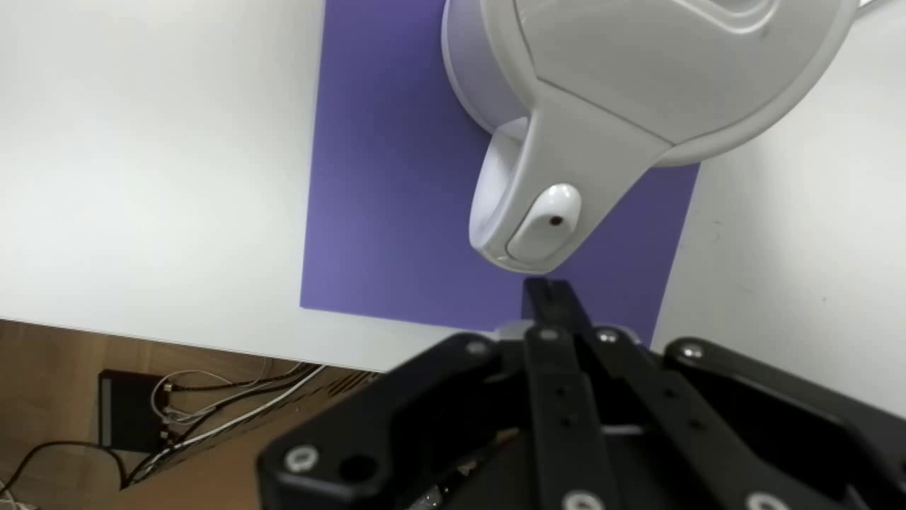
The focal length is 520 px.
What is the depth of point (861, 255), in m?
0.380
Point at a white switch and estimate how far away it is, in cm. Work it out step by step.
Position in the image: (542, 234)
Edges: (528, 211), (568, 239)
Size in pixels = sqrt((568 - 528)^2 + (239 - 211)^2) = 49 px
Real size: about 1.8 cm
Depth = focal length * real size / size in pixels = 520 * 1.8 / 49 = 19.1 cm
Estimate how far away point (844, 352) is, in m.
0.400
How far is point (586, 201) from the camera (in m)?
0.181
